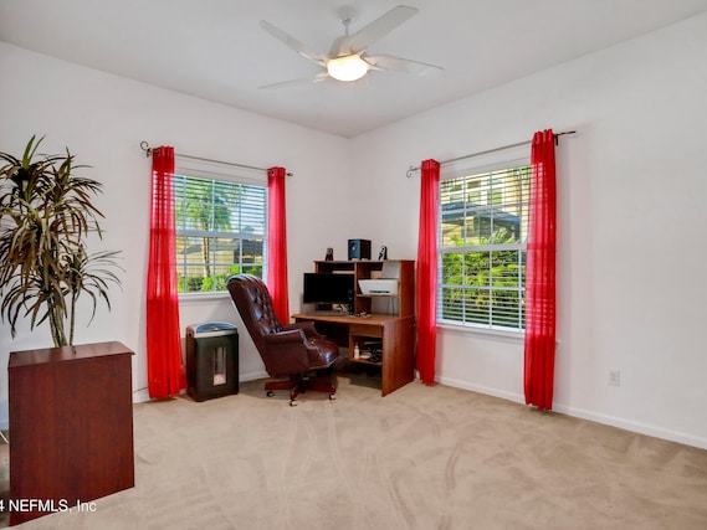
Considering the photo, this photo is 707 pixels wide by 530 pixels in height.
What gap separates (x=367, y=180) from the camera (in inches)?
192

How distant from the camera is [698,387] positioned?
2645mm

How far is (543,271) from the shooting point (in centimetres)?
325

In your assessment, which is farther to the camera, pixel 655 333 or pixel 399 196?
pixel 399 196

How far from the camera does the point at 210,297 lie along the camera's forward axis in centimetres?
401

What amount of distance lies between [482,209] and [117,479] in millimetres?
3428

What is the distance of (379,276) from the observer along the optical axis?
4490 mm

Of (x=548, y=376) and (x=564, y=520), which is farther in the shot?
(x=548, y=376)

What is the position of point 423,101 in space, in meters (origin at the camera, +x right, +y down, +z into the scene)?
(0.69, -1.62, 3.98)

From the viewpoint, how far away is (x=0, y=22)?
8.92ft

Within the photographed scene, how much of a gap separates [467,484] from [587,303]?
176cm

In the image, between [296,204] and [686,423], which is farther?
[296,204]

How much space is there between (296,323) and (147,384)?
4.82 feet

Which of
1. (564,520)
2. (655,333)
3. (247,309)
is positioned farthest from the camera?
(247,309)

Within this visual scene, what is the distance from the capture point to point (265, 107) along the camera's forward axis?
13.6 feet

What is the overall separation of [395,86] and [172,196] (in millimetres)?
2242

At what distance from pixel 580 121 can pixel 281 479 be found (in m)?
3.32

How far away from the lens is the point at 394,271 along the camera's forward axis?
4.45 metres

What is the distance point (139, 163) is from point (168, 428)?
7.36 ft

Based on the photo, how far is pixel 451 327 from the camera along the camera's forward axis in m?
4.02

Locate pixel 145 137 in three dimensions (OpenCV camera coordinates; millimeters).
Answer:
(-1847, -1140, 3618)

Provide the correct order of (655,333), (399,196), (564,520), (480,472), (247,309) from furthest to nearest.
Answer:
(399,196) > (247,309) > (655,333) > (480,472) > (564,520)

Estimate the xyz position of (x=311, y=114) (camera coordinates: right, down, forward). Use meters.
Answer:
(-0.45, -1.61, 4.34)
